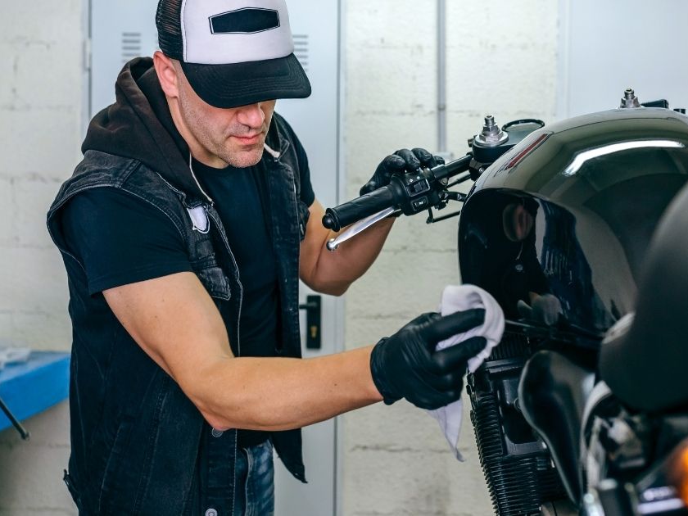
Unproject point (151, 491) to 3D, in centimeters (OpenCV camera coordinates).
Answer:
(-29, 36, 131)

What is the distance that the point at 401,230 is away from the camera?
2.25 meters

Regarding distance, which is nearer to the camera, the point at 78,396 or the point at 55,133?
the point at 78,396

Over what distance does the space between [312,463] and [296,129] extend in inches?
36.1

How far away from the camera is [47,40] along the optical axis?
234cm

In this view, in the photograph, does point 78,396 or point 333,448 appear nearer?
point 78,396

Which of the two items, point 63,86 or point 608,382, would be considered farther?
point 63,86

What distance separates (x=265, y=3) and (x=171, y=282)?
0.43m

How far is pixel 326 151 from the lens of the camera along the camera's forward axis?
2.27 meters

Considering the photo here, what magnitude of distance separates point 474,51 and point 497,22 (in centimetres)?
10

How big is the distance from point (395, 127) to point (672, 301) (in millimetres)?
1880

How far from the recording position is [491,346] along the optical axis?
2.51 feet

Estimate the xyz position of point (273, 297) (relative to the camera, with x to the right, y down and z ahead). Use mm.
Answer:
(-122, 69, 1473)

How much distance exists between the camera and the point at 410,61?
2.23 meters

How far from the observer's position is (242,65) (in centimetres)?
122

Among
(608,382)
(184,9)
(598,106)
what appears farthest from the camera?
(598,106)

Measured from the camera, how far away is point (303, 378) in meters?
1.00

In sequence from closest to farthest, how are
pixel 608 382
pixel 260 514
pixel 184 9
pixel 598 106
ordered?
1. pixel 608 382
2. pixel 184 9
3. pixel 260 514
4. pixel 598 106

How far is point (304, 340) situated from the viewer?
2.30 m

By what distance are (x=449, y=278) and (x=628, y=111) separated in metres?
1.49

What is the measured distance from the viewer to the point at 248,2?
122 centimetres

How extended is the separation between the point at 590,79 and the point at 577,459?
1.78 meters

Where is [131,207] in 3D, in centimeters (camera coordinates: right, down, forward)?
(-30, -7, 121)
